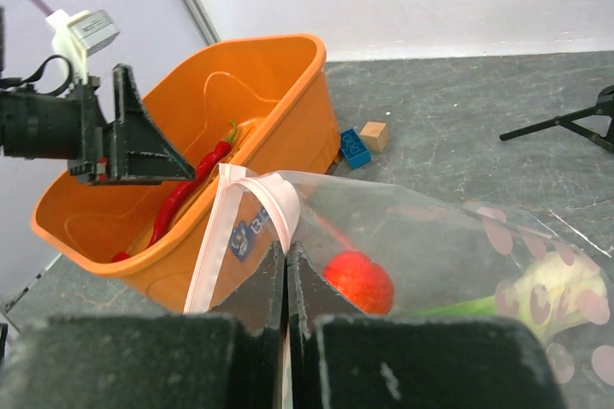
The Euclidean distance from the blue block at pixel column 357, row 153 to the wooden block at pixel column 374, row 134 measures 35 mm.
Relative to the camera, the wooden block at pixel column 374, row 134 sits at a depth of 514 mm.
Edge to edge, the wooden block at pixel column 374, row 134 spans 39 mm.
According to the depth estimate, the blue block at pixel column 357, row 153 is 516 mm from the camera.
